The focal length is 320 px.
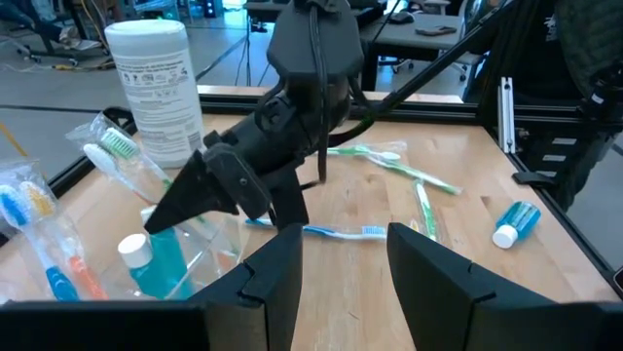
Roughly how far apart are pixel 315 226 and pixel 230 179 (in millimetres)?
220

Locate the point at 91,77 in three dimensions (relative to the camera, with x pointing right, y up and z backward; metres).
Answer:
(-2.364, 1.070, -3.309)

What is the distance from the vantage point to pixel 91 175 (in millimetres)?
506

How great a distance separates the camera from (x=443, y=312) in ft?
0.225

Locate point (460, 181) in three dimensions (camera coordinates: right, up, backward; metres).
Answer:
(0.234, -0.005, -0.501)

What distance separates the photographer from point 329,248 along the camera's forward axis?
38.4 cm

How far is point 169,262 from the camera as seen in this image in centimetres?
27.4

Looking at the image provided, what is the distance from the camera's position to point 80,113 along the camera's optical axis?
102.63 inches

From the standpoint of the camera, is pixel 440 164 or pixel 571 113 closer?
pixel 440 164

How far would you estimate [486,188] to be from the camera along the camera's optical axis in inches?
19.17

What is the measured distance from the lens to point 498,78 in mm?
615

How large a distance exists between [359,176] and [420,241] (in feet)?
1.387

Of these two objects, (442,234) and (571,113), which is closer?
(442,234)

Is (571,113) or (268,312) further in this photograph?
(571,113)

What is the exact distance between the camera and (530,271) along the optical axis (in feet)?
1.171

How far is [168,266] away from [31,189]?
0.114 m

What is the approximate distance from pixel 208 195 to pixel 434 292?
215 millimetres

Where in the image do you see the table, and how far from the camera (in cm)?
(346,245), 38.9 cm
